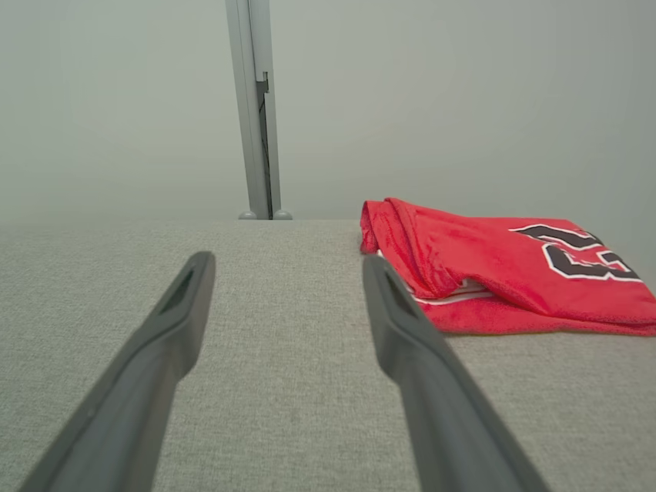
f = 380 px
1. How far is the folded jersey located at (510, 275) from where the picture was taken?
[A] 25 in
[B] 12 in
[B]
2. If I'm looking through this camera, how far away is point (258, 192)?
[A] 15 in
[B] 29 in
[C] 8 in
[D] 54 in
[B]
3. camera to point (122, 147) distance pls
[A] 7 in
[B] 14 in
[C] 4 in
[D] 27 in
[D]
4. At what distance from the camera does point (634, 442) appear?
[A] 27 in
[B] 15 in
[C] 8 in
[C]
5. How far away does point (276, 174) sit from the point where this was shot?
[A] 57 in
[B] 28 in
[B]
